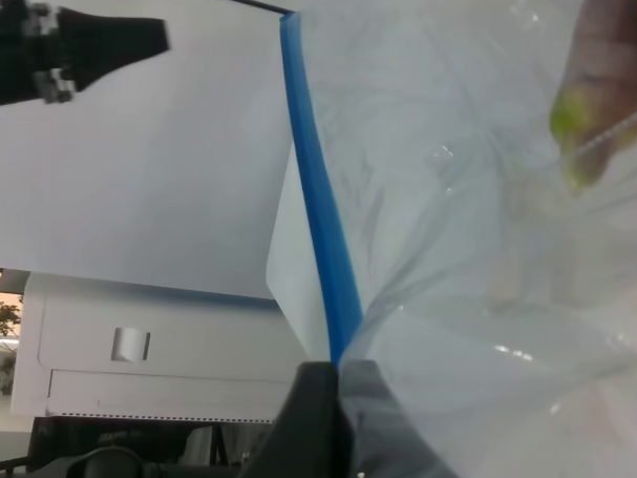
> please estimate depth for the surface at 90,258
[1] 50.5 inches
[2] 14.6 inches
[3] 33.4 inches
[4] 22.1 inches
[3]
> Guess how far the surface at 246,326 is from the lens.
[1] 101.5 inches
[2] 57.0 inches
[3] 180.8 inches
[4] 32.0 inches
[2]
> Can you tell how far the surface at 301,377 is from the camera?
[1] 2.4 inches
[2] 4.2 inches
[2]
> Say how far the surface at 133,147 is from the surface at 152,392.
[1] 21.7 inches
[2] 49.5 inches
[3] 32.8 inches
[3]
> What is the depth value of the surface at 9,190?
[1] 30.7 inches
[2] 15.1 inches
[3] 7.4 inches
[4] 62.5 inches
[1]
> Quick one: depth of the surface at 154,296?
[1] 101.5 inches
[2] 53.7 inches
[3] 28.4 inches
[2]
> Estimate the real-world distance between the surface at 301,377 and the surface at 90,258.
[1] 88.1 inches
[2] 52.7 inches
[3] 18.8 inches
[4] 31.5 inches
[4]
